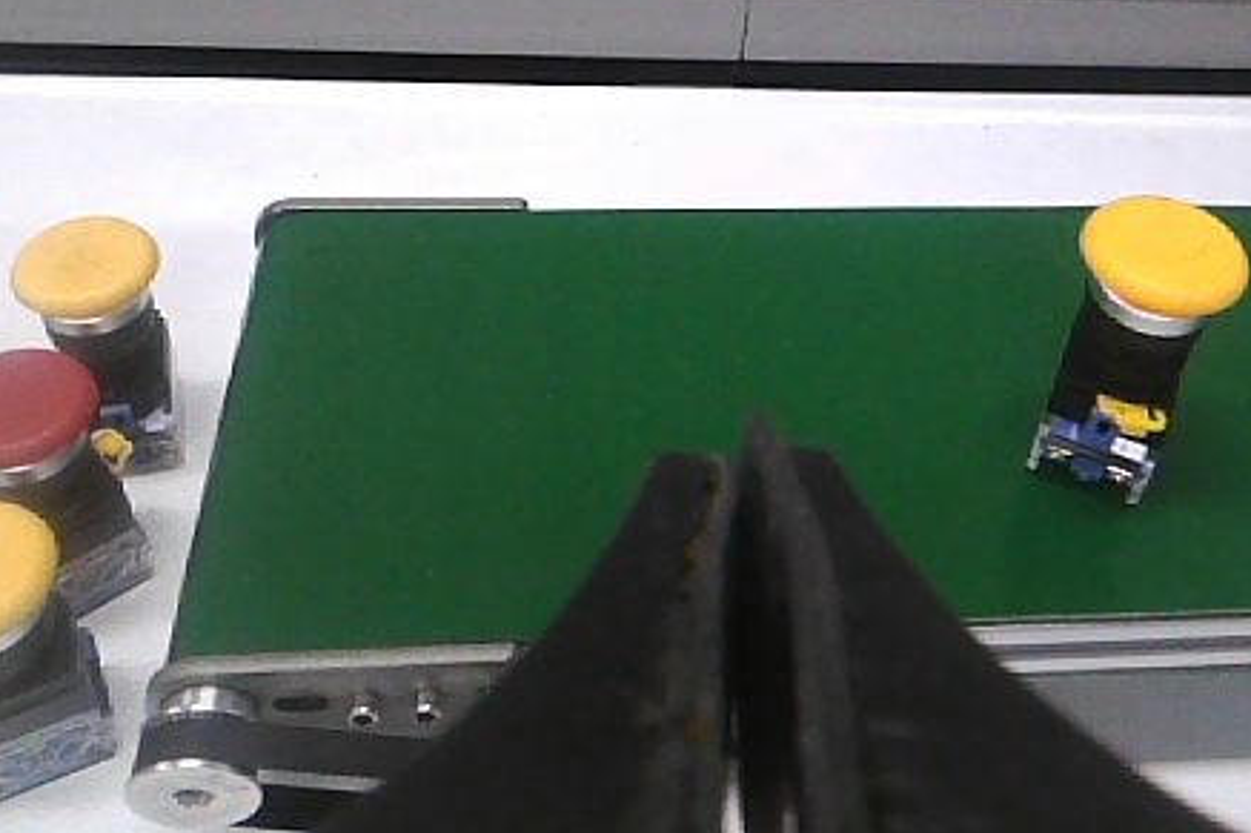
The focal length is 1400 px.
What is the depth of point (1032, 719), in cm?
7.2
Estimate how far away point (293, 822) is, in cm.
31.4
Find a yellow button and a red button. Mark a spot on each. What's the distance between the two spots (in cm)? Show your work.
Yellow button: at (1160, 253), depth ≈ 32.5 cm
Red button: at (15, 410), depth ≈ 35.0 cm
Gap in the image plane ≈ 27.9 cm
Depth gap = 35.0 - 32.5 = 2.5 cm
Total distance = √(gap in the image plane² + depth gap²) = √(27.9² + 2.5²) = 28.0 cm
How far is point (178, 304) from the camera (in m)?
0.478
